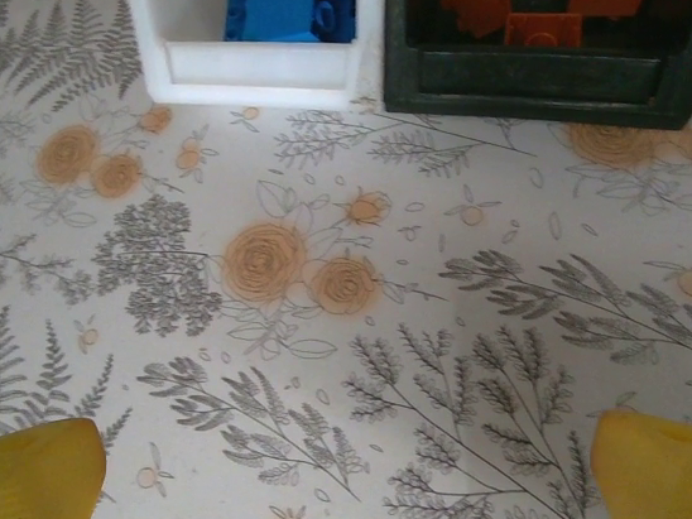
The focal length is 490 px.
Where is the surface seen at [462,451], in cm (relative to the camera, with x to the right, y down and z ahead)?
(4.4, 7.2, 18.6)

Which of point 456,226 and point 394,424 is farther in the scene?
point 456,226

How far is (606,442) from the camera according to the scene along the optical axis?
91mm

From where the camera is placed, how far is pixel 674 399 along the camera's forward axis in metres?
0.18

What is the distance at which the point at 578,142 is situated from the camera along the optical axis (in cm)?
22.4

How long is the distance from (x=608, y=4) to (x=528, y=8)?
38mm

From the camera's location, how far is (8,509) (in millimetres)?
69

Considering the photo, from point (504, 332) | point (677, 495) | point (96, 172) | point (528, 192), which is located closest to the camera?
point (677, 495)

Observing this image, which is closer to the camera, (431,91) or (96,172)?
(431,91)

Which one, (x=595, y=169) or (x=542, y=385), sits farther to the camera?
(x=595, y=169)

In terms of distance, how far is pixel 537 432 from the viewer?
7.22 inches

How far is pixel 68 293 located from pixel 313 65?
0.17 m

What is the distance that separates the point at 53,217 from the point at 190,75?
113 millimetres

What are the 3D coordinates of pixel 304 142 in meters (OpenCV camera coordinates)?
(-0.021, -0.060, 0.253)

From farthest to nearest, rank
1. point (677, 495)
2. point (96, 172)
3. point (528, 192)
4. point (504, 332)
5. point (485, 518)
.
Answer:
1. point (96, 172)
2. point (528, 192)
3. point (504, 332)
4. point (485, 518)
5. point (677, 495)

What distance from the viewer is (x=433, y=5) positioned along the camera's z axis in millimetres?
226

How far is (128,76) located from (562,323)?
279mm

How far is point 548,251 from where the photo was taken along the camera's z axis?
208 mm

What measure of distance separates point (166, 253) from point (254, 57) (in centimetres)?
10.4

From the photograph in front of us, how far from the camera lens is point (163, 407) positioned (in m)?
0.21

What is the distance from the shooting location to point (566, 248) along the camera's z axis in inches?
8.15

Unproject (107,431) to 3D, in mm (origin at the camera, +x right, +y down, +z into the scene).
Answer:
(-105, 76, 216)

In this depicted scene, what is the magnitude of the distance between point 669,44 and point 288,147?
0.557 ft
